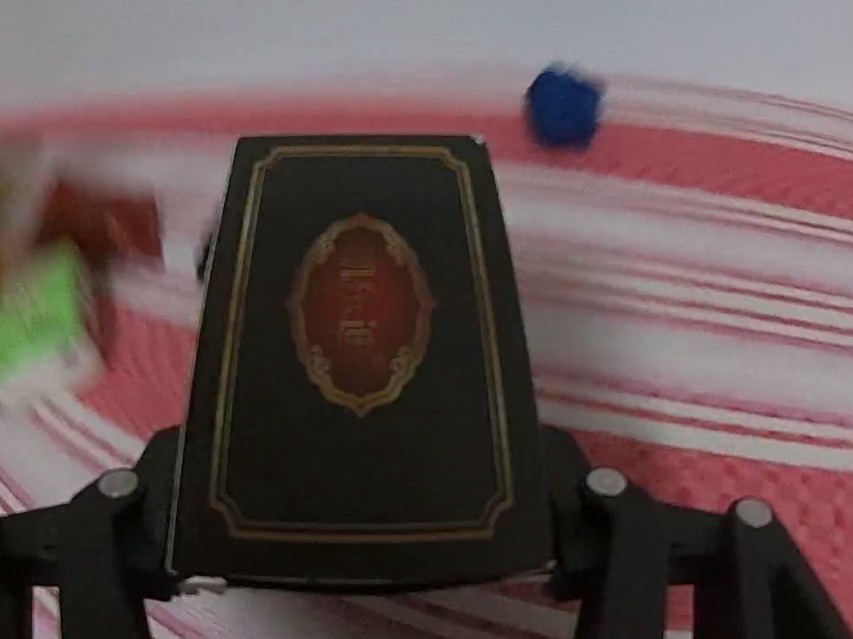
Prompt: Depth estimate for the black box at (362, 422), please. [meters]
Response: 0.09 meters

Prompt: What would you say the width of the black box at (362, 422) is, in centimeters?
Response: 6 centimeters

